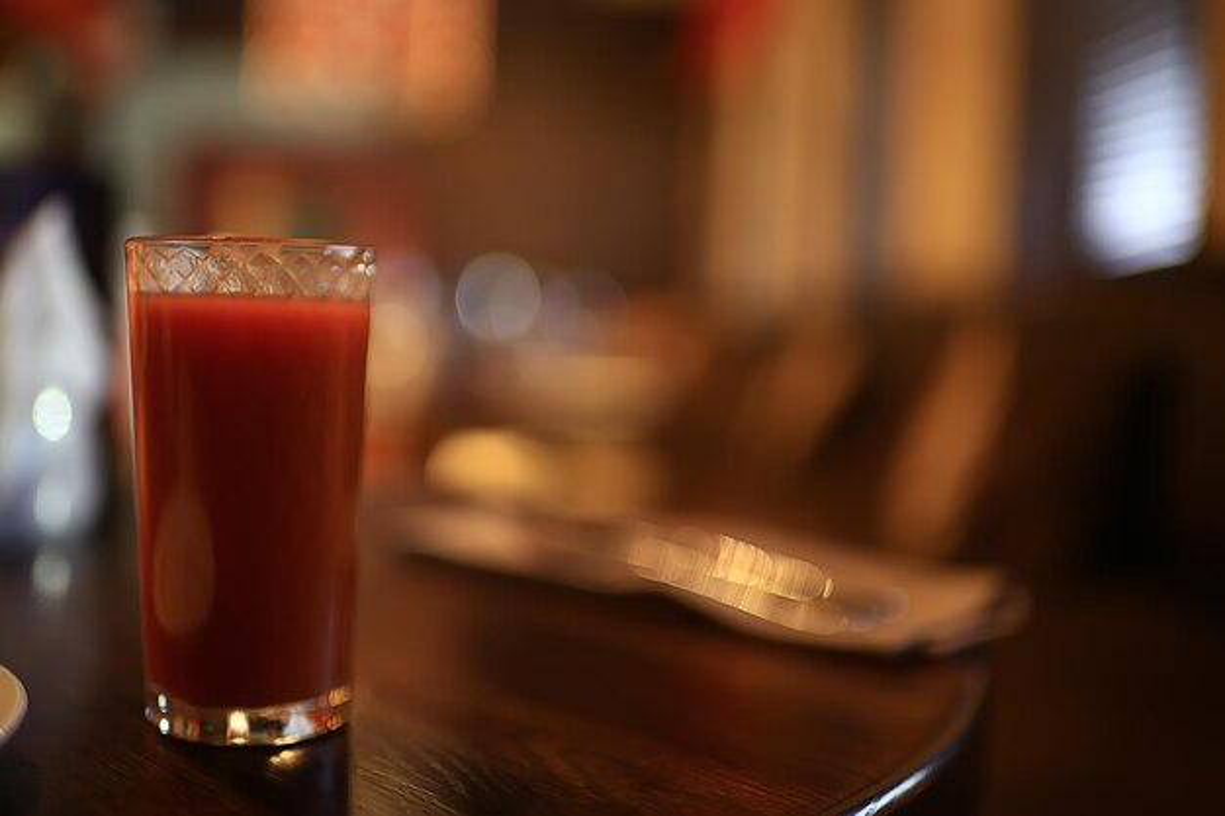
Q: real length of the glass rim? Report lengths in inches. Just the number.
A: 2.5
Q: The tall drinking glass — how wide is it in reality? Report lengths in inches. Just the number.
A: 2.3
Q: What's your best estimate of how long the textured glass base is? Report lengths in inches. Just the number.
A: 2.1
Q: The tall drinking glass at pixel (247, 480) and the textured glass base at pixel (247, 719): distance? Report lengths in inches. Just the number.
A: 2.4
